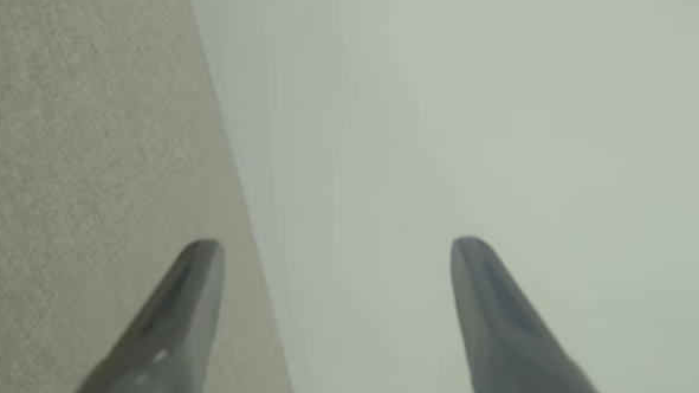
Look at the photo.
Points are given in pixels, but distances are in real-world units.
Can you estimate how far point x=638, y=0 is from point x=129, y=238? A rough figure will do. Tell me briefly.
0.52m

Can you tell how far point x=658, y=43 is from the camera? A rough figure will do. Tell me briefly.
Roughly 0.57m from the viewpoint.

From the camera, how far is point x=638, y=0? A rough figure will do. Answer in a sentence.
It's about 0.55m away.

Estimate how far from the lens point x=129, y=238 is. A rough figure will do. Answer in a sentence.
I'd say 0.26m.

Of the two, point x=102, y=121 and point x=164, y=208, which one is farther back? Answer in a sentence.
That's point x=164, y=208.

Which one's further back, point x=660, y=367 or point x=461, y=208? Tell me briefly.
point x=660, y=367

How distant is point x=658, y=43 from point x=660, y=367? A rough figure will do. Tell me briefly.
roughly 0.46m

